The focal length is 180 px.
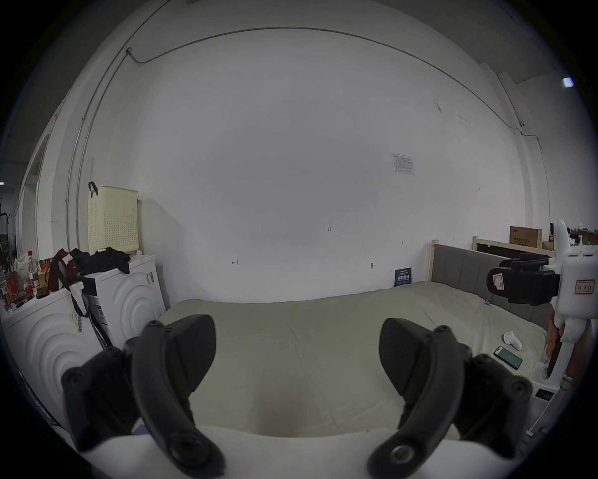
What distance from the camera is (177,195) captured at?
1051mm

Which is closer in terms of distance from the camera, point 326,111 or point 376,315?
point 376,315

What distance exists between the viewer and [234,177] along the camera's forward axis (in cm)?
108.2

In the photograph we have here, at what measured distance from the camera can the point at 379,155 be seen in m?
1.16

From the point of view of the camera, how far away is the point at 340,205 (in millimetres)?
1172

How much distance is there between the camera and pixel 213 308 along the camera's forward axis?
3.207ft

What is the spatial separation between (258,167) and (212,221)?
470 millimetres

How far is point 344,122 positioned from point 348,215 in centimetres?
71.5

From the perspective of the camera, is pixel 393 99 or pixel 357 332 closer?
pixel 357 332

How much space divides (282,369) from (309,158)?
1.19 meters

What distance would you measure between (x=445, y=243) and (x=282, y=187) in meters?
1.56

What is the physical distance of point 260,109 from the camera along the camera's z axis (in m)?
1.04

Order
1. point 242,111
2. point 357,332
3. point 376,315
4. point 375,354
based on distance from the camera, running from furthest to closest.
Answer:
point 242,111 > point 376,315 > point 357,332 > point 375,354

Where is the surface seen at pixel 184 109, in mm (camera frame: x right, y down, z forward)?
(-930, -1061, 966)

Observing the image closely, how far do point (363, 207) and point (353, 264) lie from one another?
41.0cm

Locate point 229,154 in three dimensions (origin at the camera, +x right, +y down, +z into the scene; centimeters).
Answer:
(-47.7, -59.0, 106.0)

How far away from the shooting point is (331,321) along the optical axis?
0.84m

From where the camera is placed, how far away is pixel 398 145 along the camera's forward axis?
3.831 feet

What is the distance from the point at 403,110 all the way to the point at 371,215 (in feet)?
3.58

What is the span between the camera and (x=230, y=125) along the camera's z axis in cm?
103.3

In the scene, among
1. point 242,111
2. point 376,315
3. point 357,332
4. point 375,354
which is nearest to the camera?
point 375,354

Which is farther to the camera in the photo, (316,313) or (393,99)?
(393,99)

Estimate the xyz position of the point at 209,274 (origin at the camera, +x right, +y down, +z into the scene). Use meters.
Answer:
(-0.631, 0.241, 1.128)
